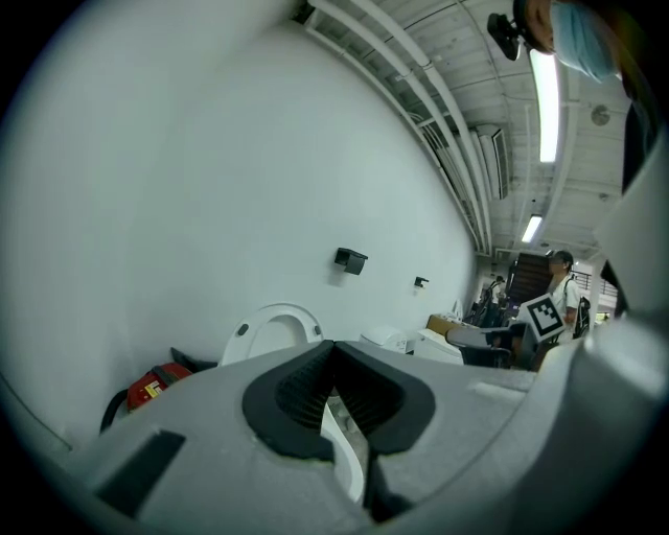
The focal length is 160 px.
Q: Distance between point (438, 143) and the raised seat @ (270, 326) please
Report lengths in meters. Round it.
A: Approximately 2.3 m.
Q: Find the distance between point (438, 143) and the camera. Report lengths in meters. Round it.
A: 1.3 m from the camera.
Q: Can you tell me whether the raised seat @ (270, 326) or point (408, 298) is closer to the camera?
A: The raised seat @ (270, 326) is nearer the lens.
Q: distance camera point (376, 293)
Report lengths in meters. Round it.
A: About 1.3 m.
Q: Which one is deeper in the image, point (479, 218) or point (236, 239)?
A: Point (479, 218) is further.
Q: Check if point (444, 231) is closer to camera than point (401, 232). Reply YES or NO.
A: NO
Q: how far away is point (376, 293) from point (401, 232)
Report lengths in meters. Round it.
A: Best guess: 0.6 m.
